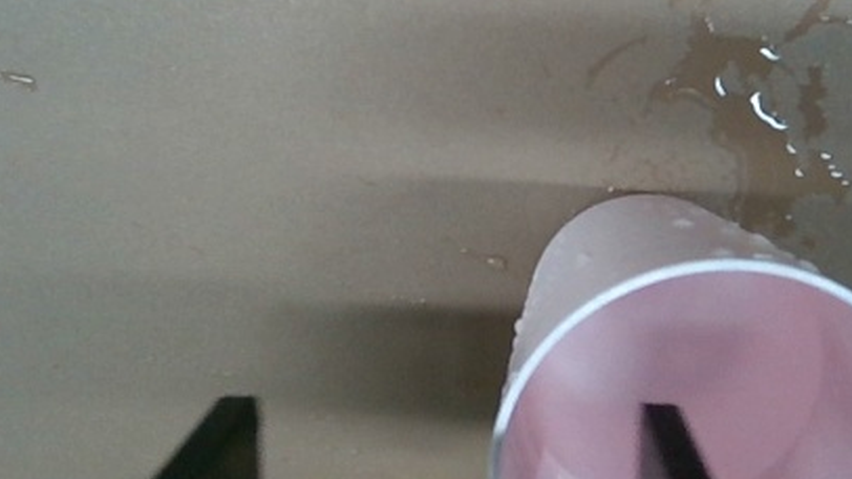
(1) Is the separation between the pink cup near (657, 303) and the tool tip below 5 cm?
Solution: No.
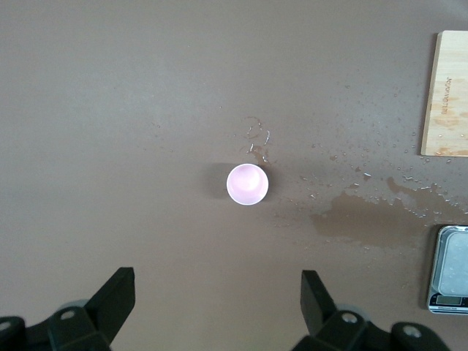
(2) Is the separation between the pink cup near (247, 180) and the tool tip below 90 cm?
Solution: Yes.
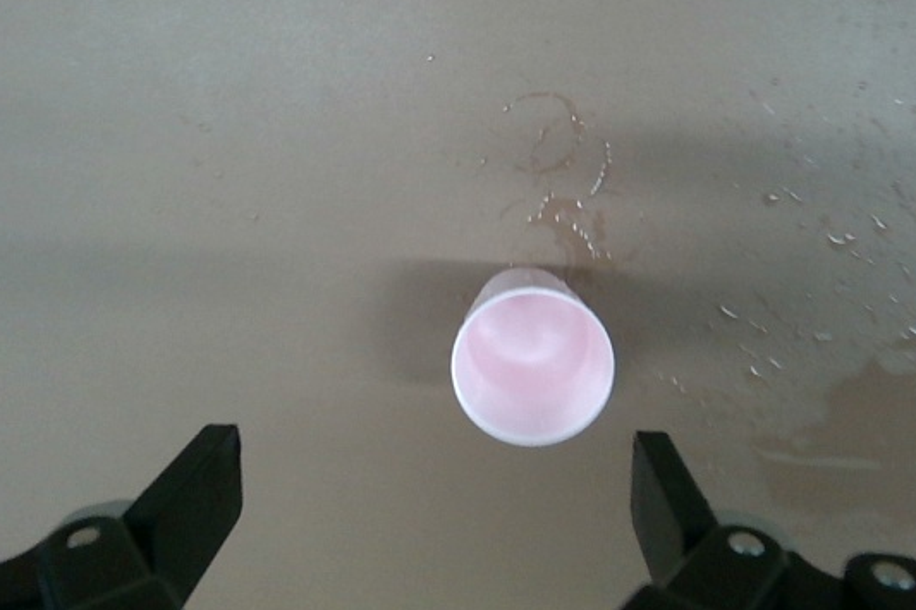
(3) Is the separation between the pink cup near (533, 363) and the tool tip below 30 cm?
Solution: Yes.
